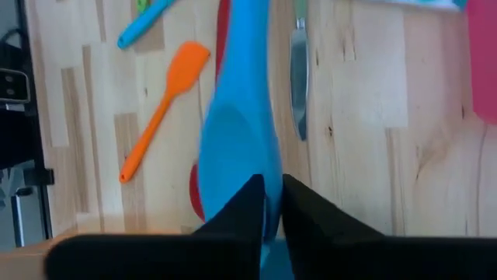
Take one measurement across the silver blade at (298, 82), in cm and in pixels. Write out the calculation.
True size ≈ 11.2 cm
Edge pixels: (298, 29), (298, 134)
Size in the image = 134 - 29 = 105 px
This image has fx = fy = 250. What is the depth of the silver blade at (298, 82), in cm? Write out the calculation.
Depth = focal length × true size / size in the image = 250 × 11.2 / 105 = 26.7 cm
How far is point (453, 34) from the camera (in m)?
0.228
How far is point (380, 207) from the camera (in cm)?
25.4
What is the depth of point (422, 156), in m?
0.241
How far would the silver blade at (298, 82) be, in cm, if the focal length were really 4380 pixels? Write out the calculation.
Depth = focal length × true size / size in the image = 4380 × 11.2 / 105 = 467.2 cm
